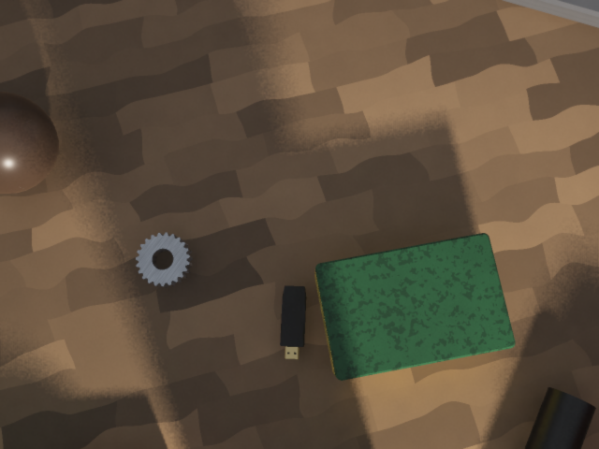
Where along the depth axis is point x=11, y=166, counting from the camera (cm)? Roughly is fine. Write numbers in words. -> thirty-one centimetres
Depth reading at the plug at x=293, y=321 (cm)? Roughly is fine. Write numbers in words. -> thirty-three centimetres
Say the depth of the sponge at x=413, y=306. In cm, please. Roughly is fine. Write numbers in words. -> thirty-one centimetres
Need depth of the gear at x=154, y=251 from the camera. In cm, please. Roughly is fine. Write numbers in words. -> thirty-four centimetres
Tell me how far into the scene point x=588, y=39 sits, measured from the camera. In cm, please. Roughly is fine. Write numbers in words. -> thirty-seven centimetres
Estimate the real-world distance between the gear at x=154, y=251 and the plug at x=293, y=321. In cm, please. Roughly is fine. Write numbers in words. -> nine centimetres
